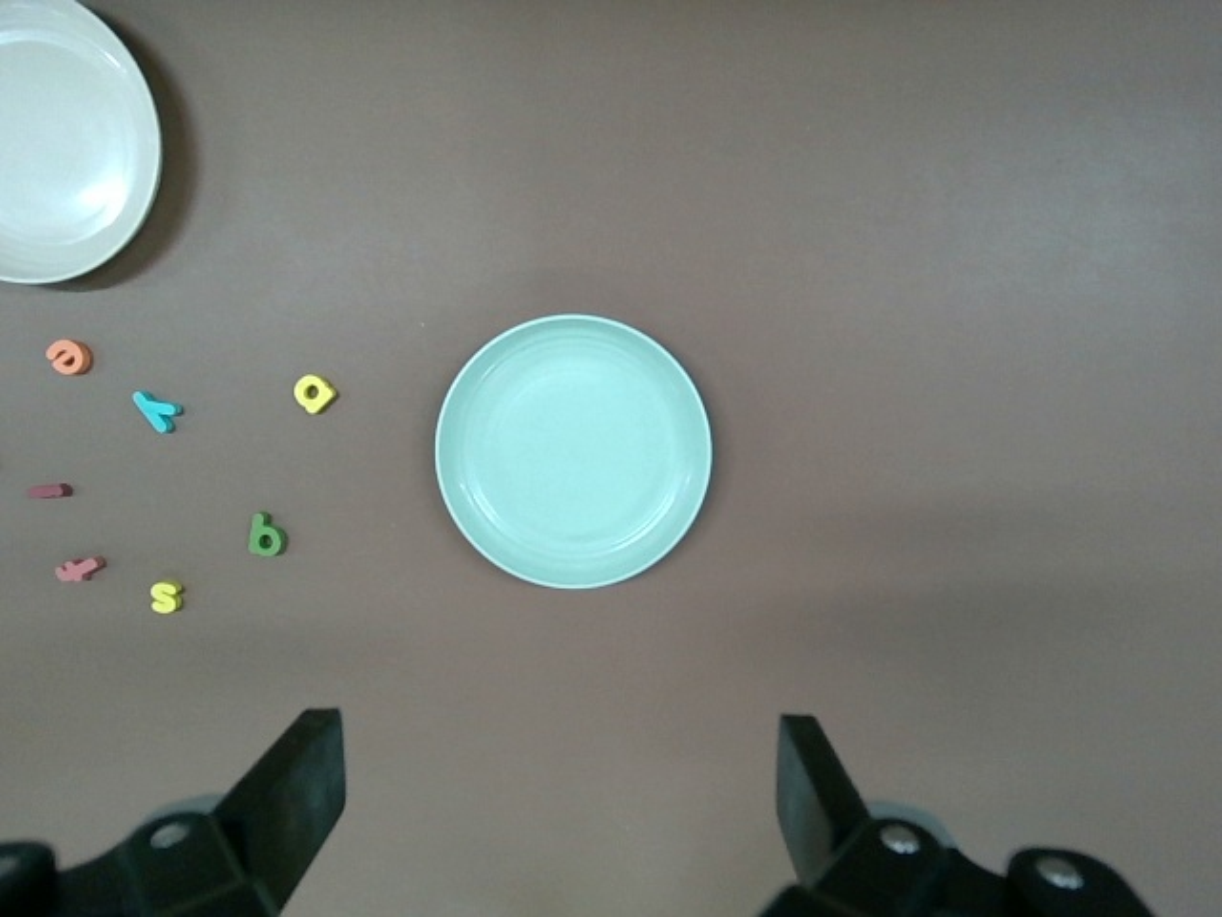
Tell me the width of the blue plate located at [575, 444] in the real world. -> 19.8 centimeters
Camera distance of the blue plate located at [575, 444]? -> 55.1 centimeters
